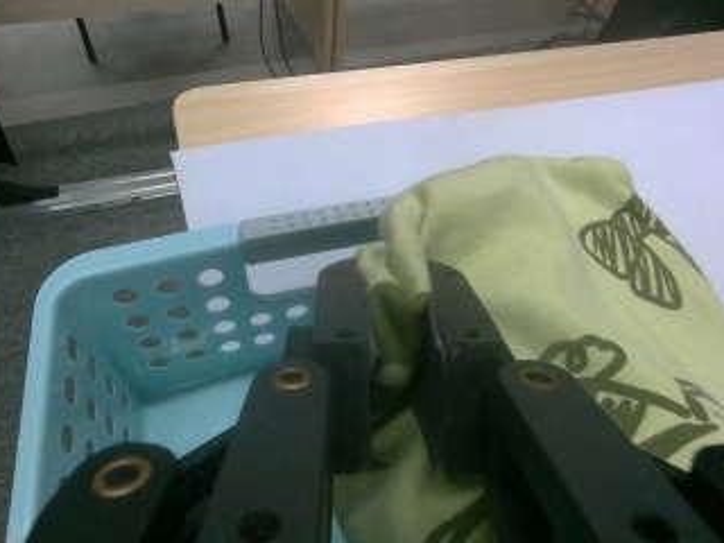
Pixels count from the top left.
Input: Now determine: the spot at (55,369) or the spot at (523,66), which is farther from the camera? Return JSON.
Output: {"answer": "spot at (523,66)"}
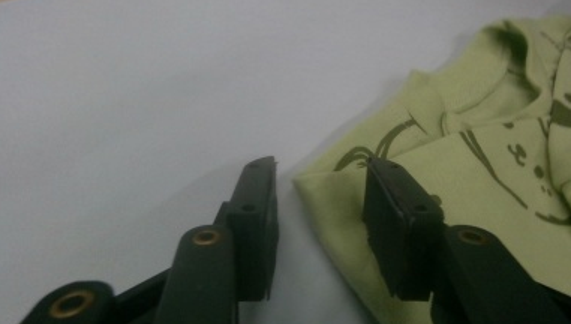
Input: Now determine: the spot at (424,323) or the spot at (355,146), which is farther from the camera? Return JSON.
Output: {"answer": "spot at (355,146)"}
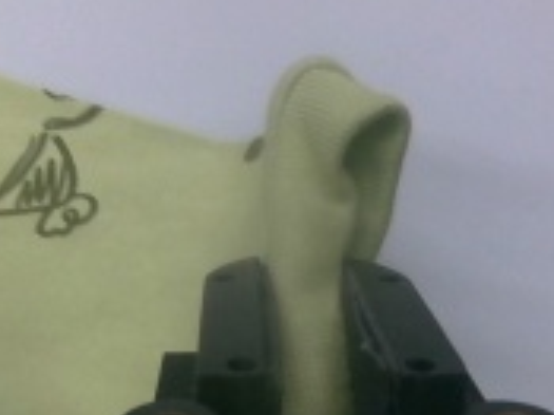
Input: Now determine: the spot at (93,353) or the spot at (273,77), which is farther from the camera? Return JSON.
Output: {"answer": "spot at (273,77)"}
